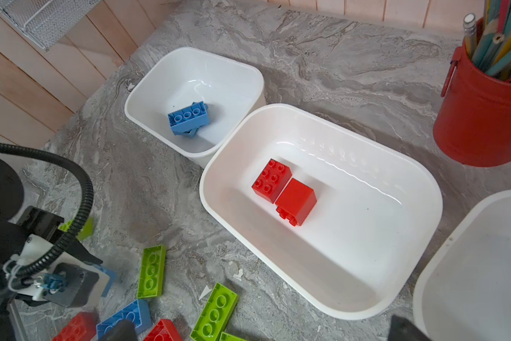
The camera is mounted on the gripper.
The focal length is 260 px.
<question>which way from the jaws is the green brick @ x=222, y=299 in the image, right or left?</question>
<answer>left</answer>
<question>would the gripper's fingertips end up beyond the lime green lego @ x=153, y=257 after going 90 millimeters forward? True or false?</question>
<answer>False</answer>
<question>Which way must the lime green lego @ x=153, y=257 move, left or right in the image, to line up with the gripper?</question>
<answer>right</answer>
